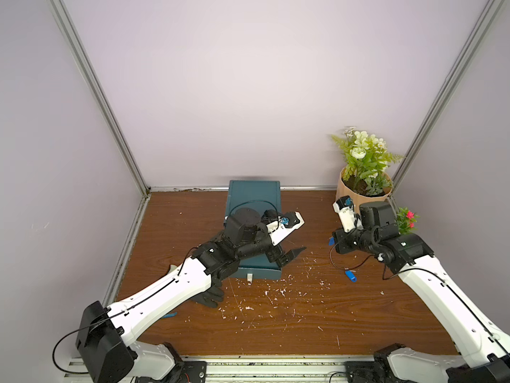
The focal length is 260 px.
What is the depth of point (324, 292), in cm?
91.5
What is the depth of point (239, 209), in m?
0.565
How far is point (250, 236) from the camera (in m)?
0.552
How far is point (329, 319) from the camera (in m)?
0.854
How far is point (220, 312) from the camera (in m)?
0.870
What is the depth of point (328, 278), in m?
0.953
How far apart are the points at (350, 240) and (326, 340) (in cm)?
36.6
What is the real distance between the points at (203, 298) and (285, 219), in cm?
49.0
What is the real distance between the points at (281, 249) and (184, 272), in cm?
23.0
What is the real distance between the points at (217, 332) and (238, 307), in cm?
10.3
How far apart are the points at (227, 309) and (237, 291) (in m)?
0.071
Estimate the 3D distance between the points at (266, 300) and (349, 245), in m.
0.370
